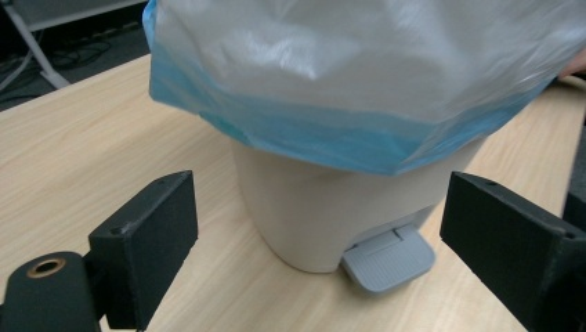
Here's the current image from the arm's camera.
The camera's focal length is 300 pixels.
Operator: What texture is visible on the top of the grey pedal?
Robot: The top of the grey pedal has fine parallel ridges.
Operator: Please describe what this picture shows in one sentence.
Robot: A pale pedal bin lined with a translucent plastic bag stands between the two dark jaws of a gripper.
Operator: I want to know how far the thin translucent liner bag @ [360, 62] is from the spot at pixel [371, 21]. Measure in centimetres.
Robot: Approximately 1.1 centimetres.
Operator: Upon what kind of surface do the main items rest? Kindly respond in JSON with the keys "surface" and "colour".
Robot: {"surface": "wood-grain tabletop", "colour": "light beige"}
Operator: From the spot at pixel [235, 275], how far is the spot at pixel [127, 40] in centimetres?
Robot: Approximately 215.0 centimetres.
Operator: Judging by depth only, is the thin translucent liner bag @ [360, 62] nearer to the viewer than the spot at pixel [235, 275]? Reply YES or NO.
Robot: YES.
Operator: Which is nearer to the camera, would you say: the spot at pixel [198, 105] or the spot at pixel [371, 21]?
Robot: The spot at pixel [371, 21].
